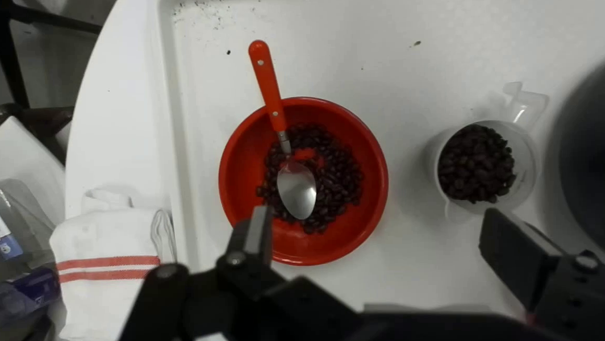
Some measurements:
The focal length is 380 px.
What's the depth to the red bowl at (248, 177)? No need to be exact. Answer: about 16 inches
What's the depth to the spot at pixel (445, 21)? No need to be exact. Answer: about 15 inches
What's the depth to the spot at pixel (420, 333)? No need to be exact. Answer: about 3 inches
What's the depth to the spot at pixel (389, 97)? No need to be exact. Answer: about 16 inches
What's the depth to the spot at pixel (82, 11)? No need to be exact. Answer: about 47 inches
